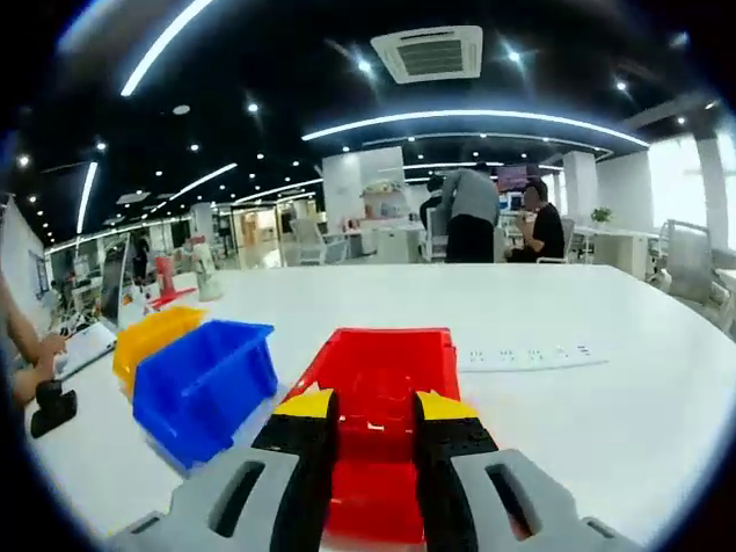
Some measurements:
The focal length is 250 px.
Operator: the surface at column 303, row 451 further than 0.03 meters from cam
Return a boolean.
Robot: true
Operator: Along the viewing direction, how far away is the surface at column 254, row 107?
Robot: 2.44 meters
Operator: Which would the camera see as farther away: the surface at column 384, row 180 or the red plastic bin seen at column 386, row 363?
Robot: the surface at column 384, row 180
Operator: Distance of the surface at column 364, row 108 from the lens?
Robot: 2.97 meters
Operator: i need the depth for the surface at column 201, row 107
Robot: 2.00 meters
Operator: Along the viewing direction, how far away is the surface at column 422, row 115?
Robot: 3.05 meters
